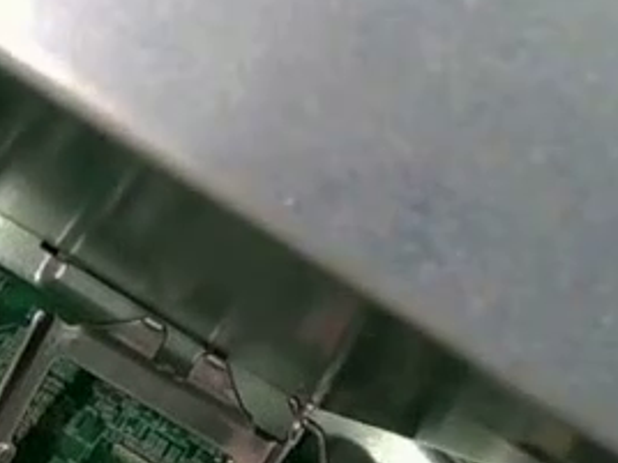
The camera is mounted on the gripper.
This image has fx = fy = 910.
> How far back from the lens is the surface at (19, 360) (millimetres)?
From the viewpoint of this photo, the surface at (19, 360) is 173 mm away.
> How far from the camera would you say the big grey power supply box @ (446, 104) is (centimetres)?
The estimated depth of the big grey power supply box @ (446, 104) from the camera is 4.2 cm.
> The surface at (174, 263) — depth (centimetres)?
The camera sees the surface at (174, 263) at a depth of 7.8 cm.
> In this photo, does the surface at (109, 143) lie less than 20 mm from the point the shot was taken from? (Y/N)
N
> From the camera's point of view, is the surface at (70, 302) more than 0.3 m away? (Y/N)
N
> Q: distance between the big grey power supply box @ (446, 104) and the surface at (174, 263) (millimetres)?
From the big grey power supply box @ (446, 104) to the surface at (174, 263) it is 41 mm.
